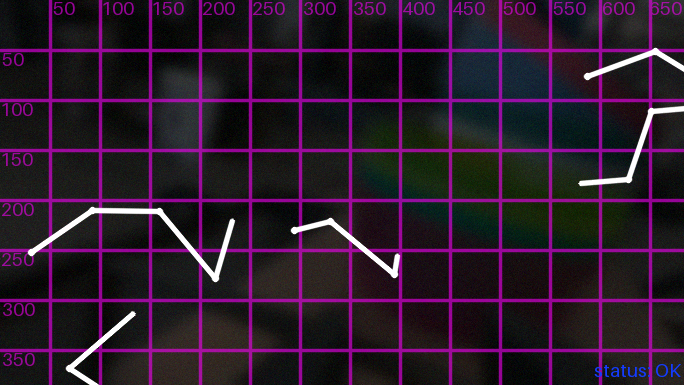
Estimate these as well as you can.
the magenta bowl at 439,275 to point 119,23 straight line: 513 cm.
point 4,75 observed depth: 541 cm.
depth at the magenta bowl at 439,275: 21 cm.
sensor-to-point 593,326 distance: 27 cm.
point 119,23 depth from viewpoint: 478 cm.
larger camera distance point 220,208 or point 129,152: Point 129,152.
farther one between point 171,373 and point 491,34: Point 491,34.
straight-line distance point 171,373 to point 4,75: 621 cm.
